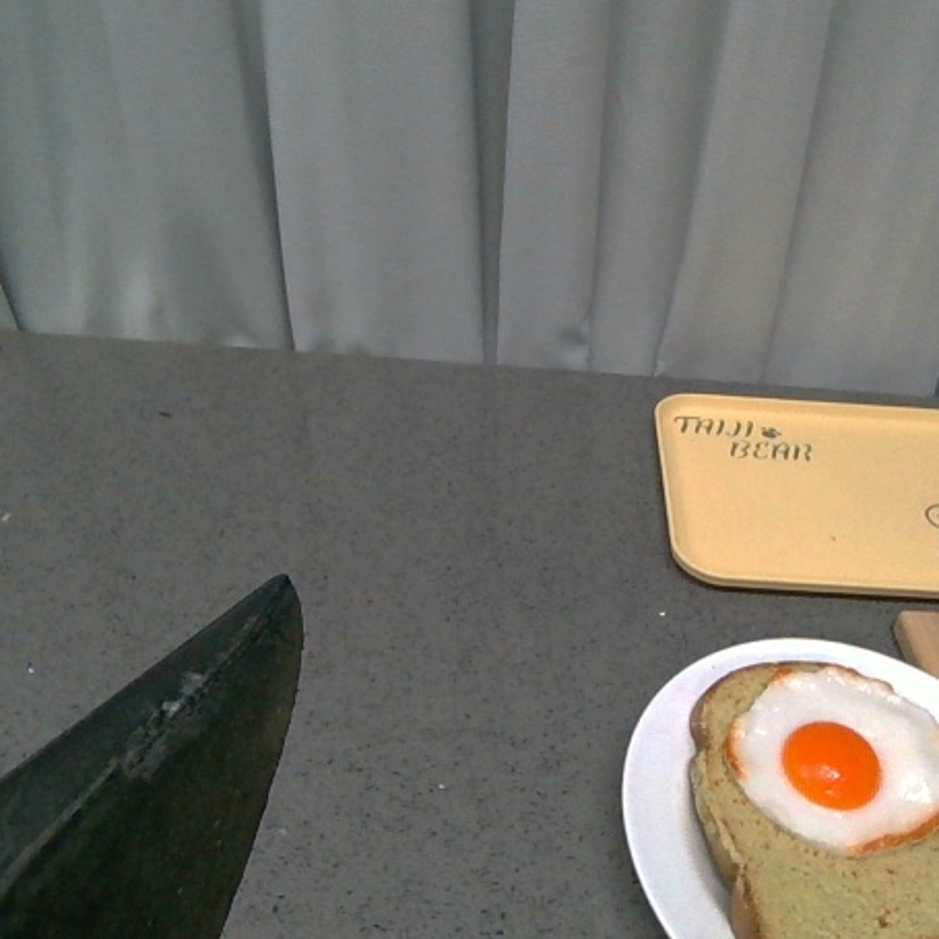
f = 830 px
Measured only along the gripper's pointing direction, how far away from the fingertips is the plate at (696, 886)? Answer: 0.120 metres.
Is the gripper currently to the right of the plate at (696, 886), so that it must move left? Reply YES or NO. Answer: NO.
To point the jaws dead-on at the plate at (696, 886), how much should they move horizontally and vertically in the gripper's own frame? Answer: Right: 0.043 metres; down: 0.248 metres.
